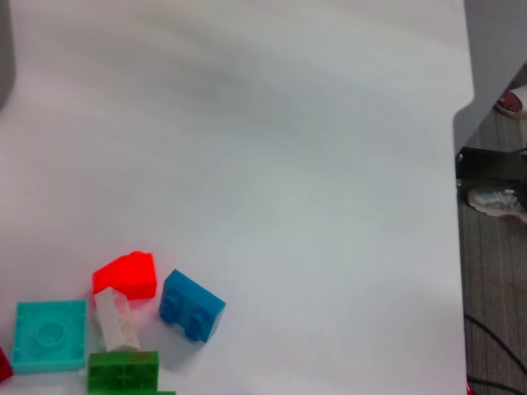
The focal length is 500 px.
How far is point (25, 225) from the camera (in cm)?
27.9
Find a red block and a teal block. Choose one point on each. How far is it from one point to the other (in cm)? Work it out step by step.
Red block: at (130, 273), depth ≈ 25.9 cm
Teal block: at (50, 328), depth ≈ 23.8 cm
Difference in the image plane ≈ 3.9 cm
Depth difference = 25.9 - 23.8 = 2.1 cm
Straight-line distance = sqrt(difference in the image plane^2 + depth difference^2) = sqrt(3.9^2 + 2.1^2) = 4.4 cm
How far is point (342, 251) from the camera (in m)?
0.32
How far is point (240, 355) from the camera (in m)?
0.26
